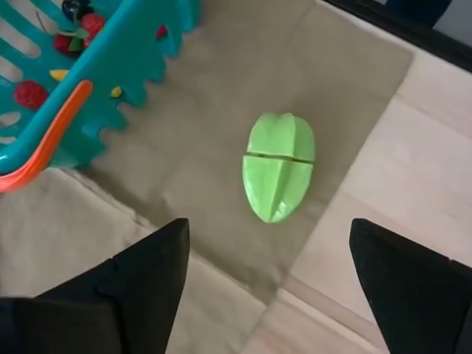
To push the red berry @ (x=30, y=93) aside, should the gripper travel along the right or left part of the frame? left
From the camera's view, if the gripper moved a little rightward, would the space between it and the red berry get larger or smaller? larger
